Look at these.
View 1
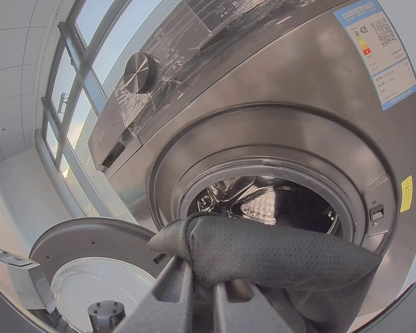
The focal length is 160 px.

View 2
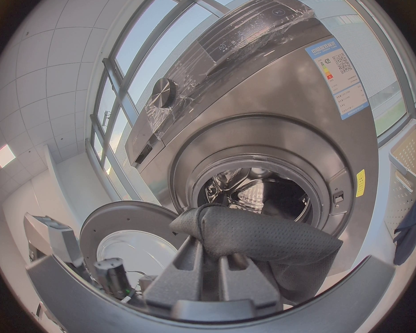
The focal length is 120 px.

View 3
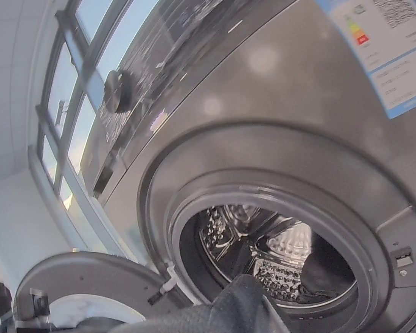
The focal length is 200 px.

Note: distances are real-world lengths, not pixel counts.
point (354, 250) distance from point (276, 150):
12.9 centimetres.
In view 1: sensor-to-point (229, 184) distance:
58.5 centimetres.
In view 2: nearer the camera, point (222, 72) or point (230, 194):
Point (222, 72).
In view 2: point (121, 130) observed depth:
164.3 centimetres.
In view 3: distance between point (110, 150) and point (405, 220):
38.5 centimetres.
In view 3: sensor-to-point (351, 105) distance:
12.1 centimetres.
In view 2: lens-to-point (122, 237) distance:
25.3 centimetres.
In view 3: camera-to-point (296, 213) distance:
17.6 centimetres.
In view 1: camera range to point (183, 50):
15.2 centimetres.
